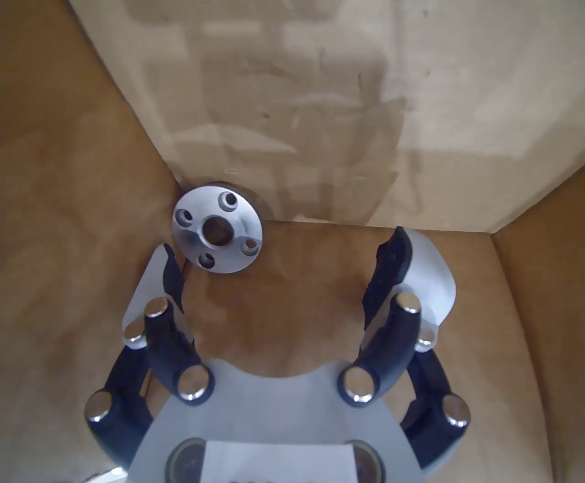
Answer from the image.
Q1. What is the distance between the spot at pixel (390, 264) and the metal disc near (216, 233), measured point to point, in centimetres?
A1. Estimated: 10.7 centimetres.

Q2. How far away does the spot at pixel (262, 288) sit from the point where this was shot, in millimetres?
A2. 151 millimetres, roughly.

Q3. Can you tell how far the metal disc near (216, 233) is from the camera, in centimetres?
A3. The depth is 14.7 centimetres.

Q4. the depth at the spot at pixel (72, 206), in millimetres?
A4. I'd say 79 millimetres.

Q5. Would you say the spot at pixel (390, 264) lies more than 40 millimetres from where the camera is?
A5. yes

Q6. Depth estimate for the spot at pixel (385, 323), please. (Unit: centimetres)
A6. About 7.3 centimetres.

